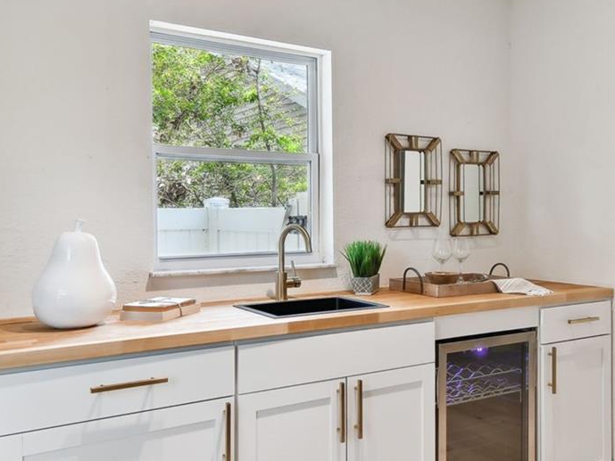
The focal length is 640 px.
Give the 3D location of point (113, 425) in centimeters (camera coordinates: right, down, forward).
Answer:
(-52, 54, 189)

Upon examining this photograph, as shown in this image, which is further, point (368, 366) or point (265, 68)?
point (265, 68)

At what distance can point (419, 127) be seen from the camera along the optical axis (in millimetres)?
3202

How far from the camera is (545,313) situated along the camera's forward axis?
8.91 ft

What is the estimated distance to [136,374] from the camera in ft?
6.28

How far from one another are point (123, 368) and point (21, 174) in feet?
2.94

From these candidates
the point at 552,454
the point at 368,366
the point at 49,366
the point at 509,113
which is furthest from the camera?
the point at 509,113

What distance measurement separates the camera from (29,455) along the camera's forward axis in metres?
1.80

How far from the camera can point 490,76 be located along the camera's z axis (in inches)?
135

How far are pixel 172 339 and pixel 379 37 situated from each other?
1.85 meters

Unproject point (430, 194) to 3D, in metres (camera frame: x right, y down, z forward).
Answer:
(0.65, -0.19, 3.23)

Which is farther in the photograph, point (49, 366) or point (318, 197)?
point (318, 197)

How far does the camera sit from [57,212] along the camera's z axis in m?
2.44

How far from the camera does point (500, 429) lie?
8.60 ft

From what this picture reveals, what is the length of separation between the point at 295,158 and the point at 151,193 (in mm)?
675

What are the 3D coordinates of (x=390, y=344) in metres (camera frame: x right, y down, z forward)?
(0.32, 0.42, 2.34)

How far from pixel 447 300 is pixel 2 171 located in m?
1.71

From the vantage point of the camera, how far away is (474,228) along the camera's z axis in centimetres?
336

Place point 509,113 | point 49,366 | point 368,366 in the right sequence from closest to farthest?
point 49,366, point 368,366, point 509,113

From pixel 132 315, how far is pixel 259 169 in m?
0.98

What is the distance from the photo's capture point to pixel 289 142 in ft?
9.77

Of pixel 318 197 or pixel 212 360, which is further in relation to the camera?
pixel 318 197

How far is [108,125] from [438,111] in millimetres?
1612
